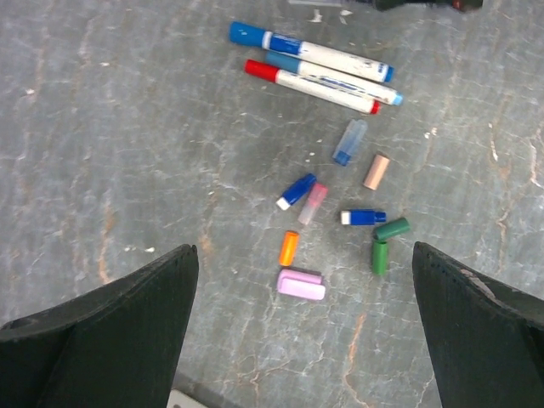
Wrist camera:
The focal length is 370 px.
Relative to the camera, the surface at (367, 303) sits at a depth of 348 mm.
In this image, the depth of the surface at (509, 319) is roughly 72 mm.
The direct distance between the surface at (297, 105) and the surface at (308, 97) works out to 13 mm.
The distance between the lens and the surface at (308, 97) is 327 mm.
